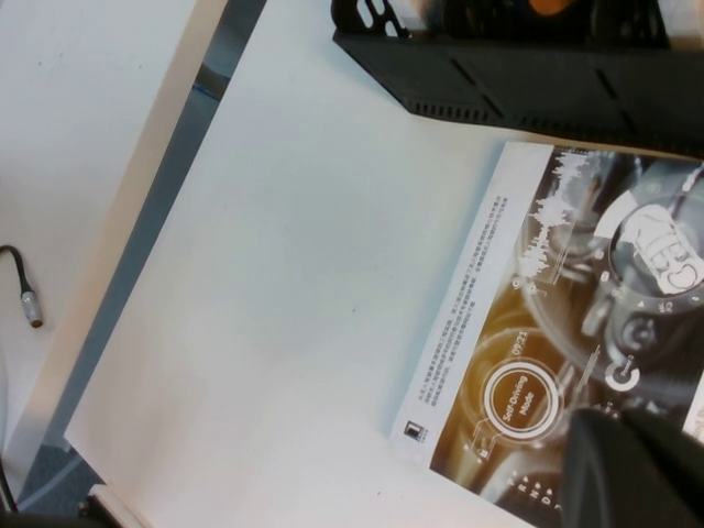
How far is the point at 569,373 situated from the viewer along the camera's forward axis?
1.074 ft

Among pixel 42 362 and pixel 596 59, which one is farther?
pixel 42 362

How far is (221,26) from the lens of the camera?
2.303 feet

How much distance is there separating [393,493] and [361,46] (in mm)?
247

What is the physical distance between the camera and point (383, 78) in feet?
1.325

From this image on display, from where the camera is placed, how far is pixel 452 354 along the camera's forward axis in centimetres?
37.3

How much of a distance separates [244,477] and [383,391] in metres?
0.117

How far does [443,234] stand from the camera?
15.88 inches

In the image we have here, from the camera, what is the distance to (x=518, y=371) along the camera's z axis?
13.56 inches

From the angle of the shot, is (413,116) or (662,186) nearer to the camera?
(662,186)

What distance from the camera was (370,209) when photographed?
0.445 m

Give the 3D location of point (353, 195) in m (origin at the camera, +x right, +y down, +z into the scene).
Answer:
(0.003, -0.057, 0.457)

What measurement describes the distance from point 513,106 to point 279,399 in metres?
0.233

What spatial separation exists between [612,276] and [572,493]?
0.775 ft

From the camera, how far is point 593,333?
0.326m

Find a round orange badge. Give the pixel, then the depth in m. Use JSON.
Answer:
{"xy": [519, 399], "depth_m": 0.339}

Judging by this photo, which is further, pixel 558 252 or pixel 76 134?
pixel 76 134

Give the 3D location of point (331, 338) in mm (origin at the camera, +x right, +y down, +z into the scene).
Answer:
(-12, 39, 431)
